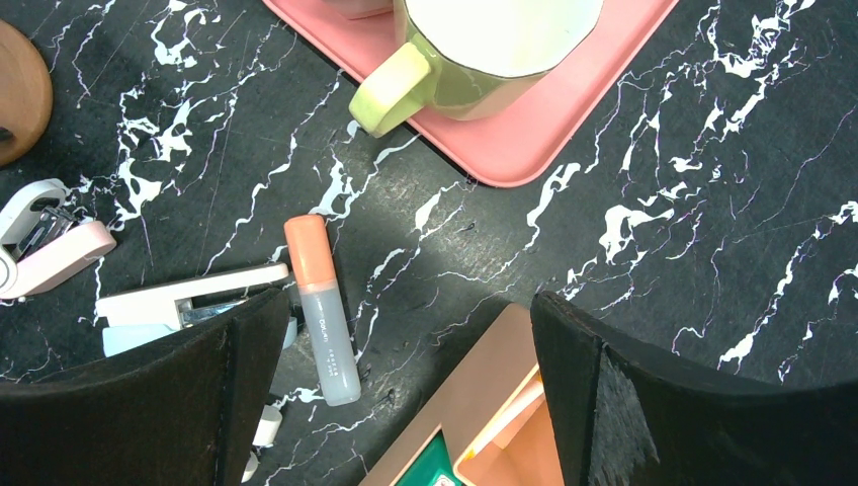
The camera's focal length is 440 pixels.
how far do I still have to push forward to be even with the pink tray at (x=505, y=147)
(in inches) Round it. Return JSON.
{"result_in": 6}

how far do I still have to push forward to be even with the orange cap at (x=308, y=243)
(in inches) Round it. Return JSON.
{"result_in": 3}

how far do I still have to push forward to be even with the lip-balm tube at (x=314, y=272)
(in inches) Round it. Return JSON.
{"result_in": 3}

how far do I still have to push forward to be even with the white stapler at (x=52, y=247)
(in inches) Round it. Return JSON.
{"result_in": 3}

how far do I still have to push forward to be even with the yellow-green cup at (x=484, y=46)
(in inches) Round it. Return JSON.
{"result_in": 3}

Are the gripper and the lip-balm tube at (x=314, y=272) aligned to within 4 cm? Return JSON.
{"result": false}

